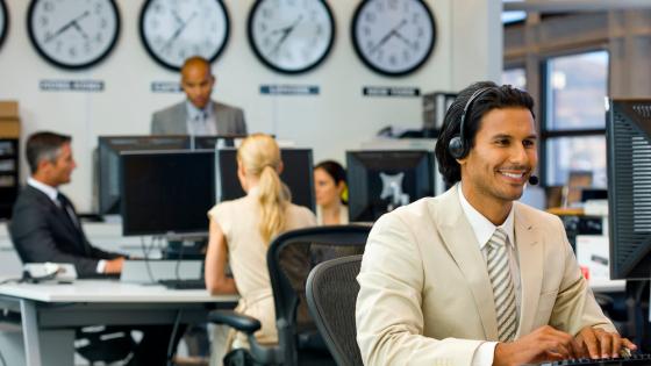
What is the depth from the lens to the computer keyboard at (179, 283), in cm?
486.3
